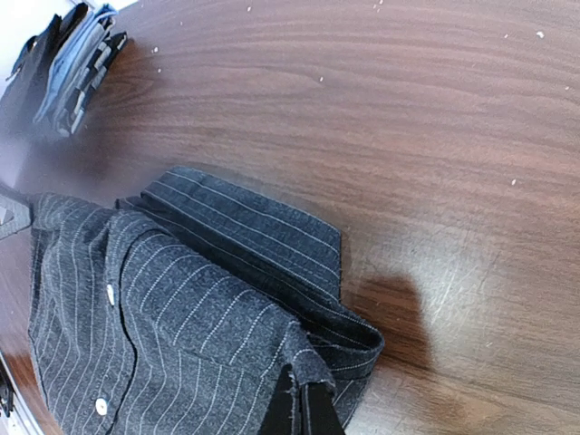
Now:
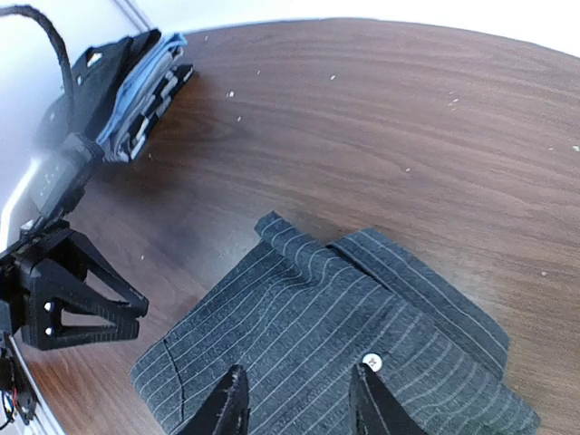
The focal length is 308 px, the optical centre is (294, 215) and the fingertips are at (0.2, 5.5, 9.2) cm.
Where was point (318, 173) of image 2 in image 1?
[225, 103]
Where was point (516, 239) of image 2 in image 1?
[468, 141]
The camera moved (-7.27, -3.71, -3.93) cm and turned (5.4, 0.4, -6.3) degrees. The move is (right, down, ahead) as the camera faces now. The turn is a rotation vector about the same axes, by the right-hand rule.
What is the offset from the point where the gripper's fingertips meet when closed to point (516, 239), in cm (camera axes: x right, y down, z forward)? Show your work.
In image 1: (468, 141)
Lens distortion: too large to triangulate
Estimated depth ≈ 20.3 cm
Right of the camera ≈ 17.9 cm
Down from the camera ≈ 1.9 cm
Offset = (right, down, depth) - fingertips = (17.9, 1.9, 20.3) - (0.2, 5.5, 9.2) = (17.7, -3.6, 11.1) cm
Between the fingers? no
